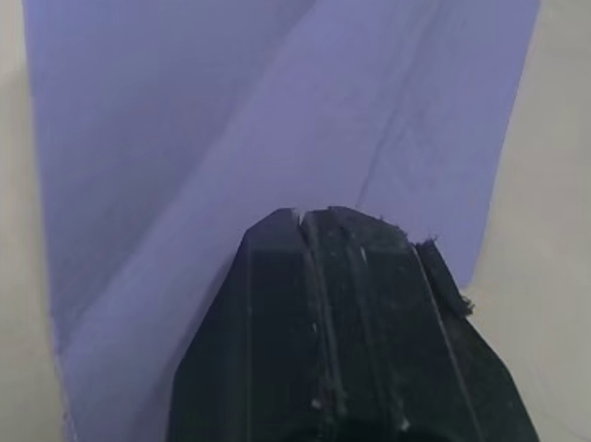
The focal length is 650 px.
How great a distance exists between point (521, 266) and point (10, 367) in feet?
0.277

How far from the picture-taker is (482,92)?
12.6 centimetres

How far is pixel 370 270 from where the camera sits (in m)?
0.070

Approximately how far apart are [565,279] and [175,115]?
73 millimetres

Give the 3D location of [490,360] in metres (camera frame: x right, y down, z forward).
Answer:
(0.019, 0.014, 0.066)

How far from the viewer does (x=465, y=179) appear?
0.379ft

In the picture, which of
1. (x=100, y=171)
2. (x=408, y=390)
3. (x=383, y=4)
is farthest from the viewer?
(x=383, y=4)

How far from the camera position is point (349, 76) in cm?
11.9

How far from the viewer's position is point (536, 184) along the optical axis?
126mm

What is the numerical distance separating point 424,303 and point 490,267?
0.166ft

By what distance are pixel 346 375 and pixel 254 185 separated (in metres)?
0.047

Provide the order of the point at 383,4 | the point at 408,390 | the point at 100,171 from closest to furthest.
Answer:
1. the point at 408,390
2. the point at 100,171
3. the point at 383,4

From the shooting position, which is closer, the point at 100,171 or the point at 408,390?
the point at 408,390

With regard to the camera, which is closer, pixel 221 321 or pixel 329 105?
pixel 221 321

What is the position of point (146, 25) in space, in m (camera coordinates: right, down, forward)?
(-0.024, -0.032, 0.102)

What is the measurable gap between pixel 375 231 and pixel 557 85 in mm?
83

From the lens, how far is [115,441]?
80 millimetres

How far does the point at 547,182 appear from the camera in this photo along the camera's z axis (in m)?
0.127

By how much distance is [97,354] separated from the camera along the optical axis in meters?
0.084

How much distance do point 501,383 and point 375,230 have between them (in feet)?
0.075

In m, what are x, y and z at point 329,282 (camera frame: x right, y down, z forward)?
(0.004, 0.006, 0.069)

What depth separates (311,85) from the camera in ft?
0.377

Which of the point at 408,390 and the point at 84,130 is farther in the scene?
the point at 84,130
